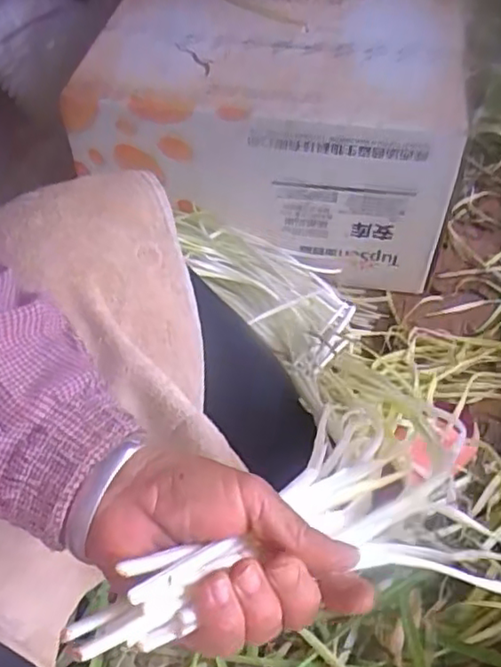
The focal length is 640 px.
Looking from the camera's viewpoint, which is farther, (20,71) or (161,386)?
(20,71)

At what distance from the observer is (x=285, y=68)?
727 millimetres

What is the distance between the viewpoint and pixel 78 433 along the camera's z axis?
0.266 meters

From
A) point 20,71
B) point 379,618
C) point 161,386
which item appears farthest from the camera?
point 20,71

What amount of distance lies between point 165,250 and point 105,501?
0.514ft

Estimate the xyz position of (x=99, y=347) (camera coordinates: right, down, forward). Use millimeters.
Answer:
(-79, 7, 333)

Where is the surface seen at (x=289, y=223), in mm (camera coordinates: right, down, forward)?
(46, -129, 761)

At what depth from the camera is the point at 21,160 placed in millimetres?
1013

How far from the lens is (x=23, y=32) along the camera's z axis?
37.73 inches

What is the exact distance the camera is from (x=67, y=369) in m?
0.282

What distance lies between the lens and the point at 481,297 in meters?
0.829

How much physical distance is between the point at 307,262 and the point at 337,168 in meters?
0.137

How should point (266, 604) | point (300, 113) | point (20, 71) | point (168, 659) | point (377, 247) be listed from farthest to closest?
1. point (20, 71)
2. point (377, 247)
3. point (300, 113)
4. point (168, 659)
5. point (266, 604)

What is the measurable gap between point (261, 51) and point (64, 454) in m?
0.657

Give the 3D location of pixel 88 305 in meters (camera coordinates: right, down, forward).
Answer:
(-0.084, -0.014, 0.331)

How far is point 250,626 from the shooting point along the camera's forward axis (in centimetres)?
23.7

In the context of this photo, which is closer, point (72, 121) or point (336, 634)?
point (336, 634)

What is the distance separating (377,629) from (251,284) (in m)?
0.393

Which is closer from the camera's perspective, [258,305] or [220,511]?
[220,511]

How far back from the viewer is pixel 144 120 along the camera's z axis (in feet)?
2.233

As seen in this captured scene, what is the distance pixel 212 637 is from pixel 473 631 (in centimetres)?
33.8

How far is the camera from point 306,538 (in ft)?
0.826

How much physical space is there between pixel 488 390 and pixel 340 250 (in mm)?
239
